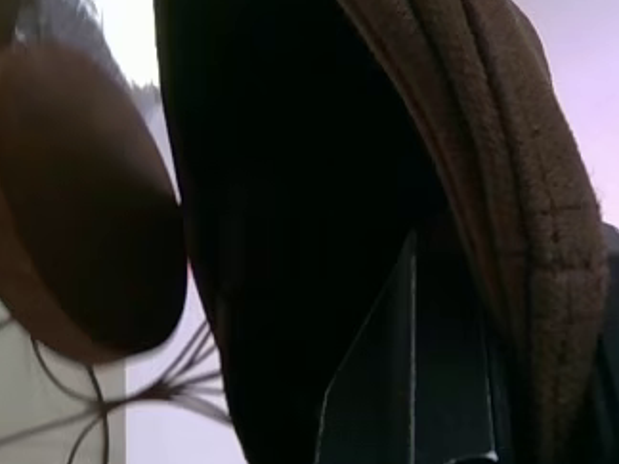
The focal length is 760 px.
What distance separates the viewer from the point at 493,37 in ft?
0.22

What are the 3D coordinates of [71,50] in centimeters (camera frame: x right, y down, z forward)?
(-5.9, -4.6, 19.3)

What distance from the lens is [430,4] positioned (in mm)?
68

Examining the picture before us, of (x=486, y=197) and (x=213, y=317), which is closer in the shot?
(x=486, y=197)

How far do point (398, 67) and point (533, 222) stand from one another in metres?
0.02

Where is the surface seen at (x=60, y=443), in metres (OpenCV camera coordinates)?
(-0.191, 0.164, 0.616)

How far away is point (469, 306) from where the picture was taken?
0.07m

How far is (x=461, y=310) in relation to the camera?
0.219 ft

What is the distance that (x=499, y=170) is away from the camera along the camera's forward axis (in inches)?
2.51

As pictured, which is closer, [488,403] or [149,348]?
[488,403]

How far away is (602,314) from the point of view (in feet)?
0.21

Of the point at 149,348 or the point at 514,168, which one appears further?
the point at 149,348

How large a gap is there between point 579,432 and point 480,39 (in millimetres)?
36

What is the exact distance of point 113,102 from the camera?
0.19m

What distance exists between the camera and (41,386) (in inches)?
24.19

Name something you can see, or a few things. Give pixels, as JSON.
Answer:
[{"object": "cap", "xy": [360, 109]}]

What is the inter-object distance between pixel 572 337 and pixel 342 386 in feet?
0.07
